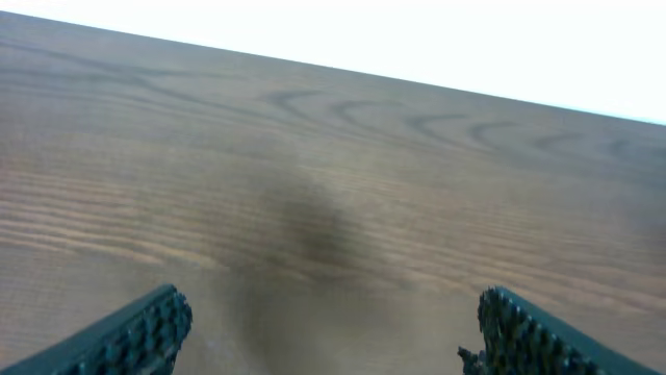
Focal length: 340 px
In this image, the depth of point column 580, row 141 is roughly 51 cm.
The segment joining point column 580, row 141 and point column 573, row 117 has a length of 6 cm.
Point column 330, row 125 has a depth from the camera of 45 cm.
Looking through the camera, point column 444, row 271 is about 34 cm away.
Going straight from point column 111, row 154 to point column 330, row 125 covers 25 cm.
